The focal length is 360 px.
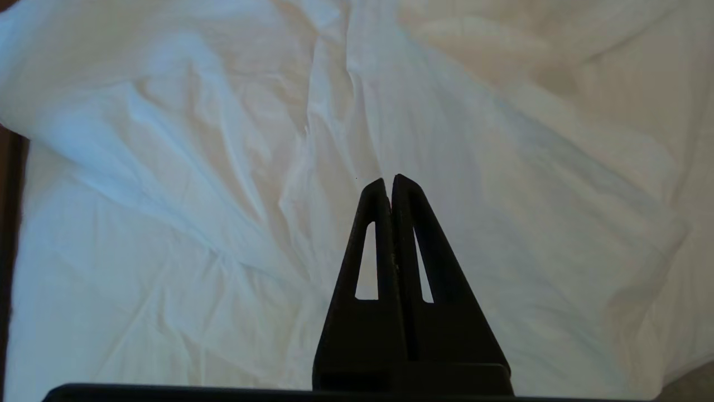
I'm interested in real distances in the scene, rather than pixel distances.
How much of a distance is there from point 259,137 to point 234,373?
265 millimetres

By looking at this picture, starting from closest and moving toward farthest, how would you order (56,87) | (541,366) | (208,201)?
(541,366), (208,201), (56,87)

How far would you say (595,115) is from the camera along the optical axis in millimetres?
352

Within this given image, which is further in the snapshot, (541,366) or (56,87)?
(56,87)

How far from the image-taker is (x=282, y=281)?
428mm

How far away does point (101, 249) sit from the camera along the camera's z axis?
51.3 cm

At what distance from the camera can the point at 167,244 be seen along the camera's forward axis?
1.608ft

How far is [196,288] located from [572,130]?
456mm

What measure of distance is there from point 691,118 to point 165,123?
622 mm

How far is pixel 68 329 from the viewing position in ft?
1.540

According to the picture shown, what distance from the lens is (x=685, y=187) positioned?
14.24 inches

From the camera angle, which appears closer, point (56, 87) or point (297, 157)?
point (297, 157)

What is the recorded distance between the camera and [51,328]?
47.7 centimetres

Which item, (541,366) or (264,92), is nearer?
(541,366)

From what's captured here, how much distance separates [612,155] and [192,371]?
0.486 meters

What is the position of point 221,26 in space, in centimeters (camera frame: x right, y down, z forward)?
(-20.5, -27.3, 54.6)

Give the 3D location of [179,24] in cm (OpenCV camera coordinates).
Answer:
(-27.9, -28.8, 56.8)

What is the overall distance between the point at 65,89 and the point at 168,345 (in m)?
0.434

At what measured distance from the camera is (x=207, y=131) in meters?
0.452

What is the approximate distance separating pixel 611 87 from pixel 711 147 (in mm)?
128

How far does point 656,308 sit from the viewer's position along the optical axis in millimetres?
339

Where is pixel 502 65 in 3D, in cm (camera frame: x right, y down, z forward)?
(15.8, -15.4, 39.2)

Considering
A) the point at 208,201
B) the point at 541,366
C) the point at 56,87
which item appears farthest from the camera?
the point at 56,87
